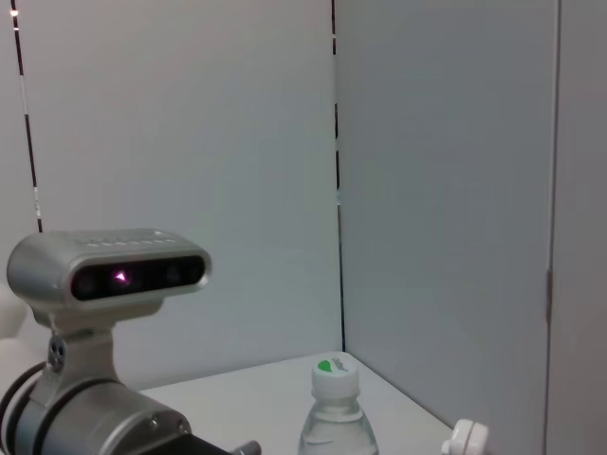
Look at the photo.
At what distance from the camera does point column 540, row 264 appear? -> ~50 centimeters.
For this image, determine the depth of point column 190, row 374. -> ~82 centimeters.
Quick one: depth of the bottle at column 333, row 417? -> ~38 centimeters.
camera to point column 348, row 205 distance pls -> ~83 centimeters.
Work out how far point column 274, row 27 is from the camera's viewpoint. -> ~78 centimeters.
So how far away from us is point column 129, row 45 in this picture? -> ~72 centimeters.
